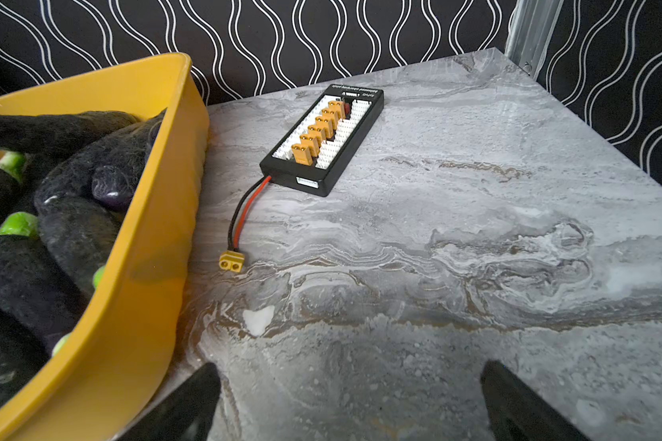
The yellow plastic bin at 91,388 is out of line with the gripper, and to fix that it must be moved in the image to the right.
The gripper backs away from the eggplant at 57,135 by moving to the right.
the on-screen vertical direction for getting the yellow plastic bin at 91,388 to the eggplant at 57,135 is up
